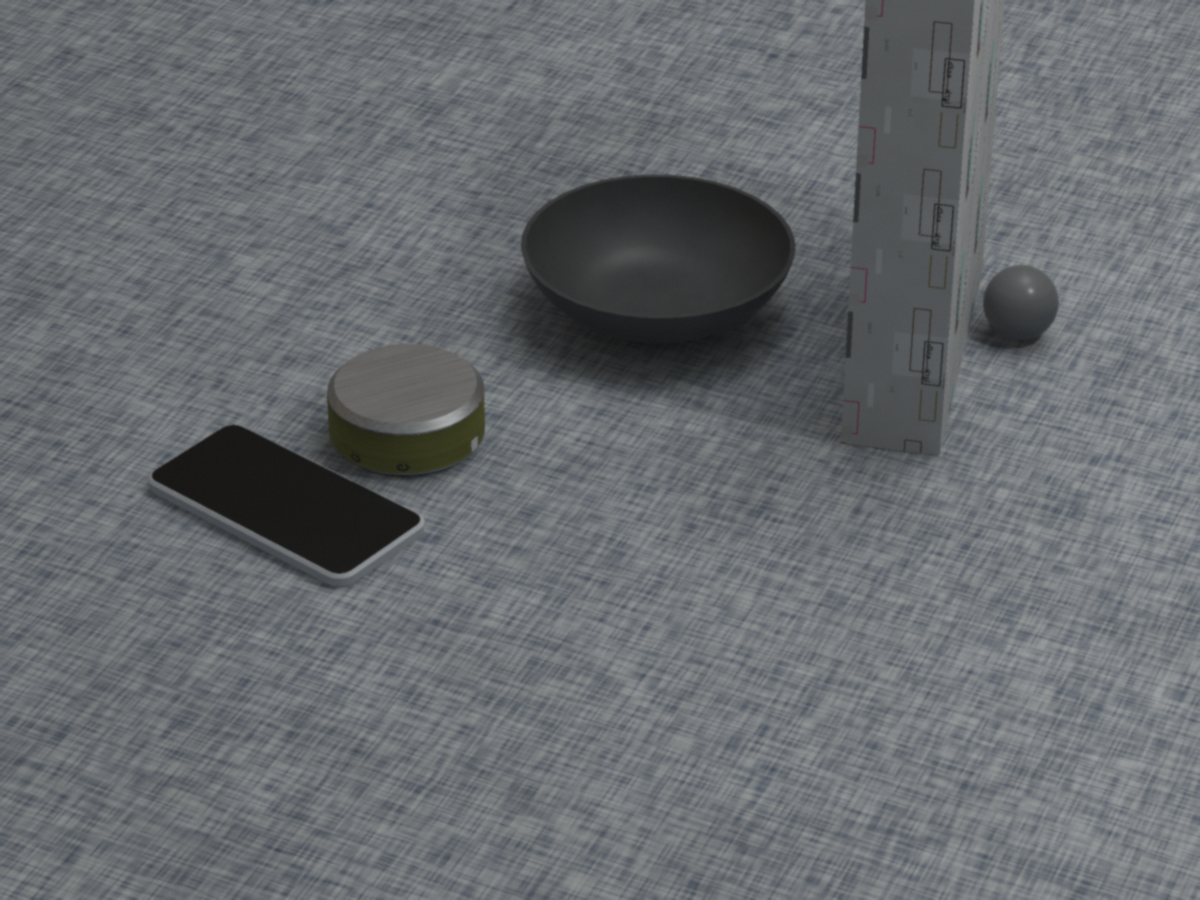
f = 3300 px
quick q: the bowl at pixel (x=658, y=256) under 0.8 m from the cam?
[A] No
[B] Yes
[A] No
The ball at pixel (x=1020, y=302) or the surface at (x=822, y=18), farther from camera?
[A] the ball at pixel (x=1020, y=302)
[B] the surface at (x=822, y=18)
[B] the surface at (x=822, y=18)
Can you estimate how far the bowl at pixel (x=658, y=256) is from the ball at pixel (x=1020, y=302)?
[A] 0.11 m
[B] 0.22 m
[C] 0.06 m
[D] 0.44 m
[B] 0.22 m
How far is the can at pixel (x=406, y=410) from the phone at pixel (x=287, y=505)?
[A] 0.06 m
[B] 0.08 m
[B] 0.08 m
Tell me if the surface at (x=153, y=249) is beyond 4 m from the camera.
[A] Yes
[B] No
[B] No
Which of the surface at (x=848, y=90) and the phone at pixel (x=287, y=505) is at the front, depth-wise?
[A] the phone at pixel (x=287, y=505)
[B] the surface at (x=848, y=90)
[A] the phone at pixel (x=287, y=505)
